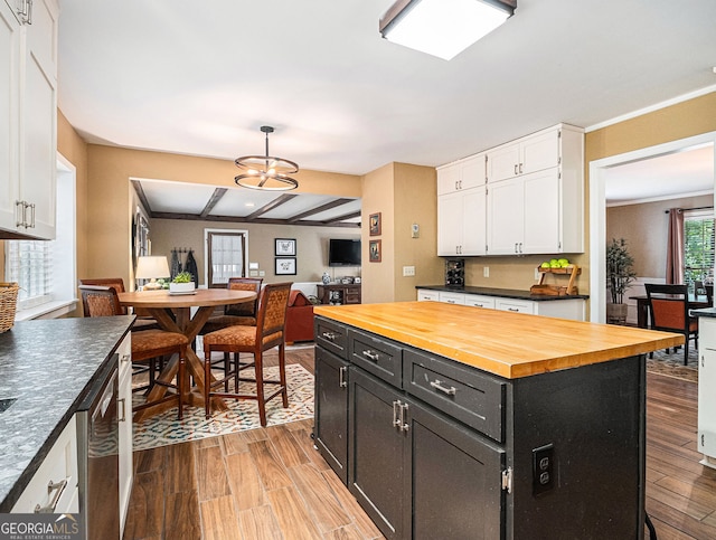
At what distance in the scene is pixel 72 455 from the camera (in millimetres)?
916

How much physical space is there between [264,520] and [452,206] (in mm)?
4074

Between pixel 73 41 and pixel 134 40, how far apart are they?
355 millimetres

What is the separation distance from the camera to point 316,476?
2.15 metres

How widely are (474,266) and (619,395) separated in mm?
3999

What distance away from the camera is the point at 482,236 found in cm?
455

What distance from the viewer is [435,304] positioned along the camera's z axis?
99.3 inches

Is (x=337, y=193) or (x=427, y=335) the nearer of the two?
(x=427, y=335)

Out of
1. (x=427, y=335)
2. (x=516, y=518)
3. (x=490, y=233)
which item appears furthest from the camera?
(x=490, y=233)

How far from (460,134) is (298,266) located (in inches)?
266

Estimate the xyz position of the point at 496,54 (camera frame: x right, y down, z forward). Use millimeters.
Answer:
(850, -1328, 2383)

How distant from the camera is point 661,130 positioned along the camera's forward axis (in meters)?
3.16

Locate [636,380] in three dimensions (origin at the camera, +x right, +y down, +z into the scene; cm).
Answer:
(94, 37, 130)

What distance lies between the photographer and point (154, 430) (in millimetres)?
2738

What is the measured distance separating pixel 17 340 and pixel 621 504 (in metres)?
2.31

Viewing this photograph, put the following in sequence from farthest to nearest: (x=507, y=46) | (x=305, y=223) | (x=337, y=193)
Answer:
(x=305, y=223), (x=337, y=193), (x=507, y=46)

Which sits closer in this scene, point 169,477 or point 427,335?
point 427,335

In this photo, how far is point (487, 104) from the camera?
3.14 meters

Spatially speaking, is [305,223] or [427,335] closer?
[427,335]

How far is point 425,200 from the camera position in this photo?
5180mm

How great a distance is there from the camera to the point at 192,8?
196 centimetres

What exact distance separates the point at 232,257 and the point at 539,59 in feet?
27.2

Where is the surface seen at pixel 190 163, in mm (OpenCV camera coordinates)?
(-1993, -1266, 4617)
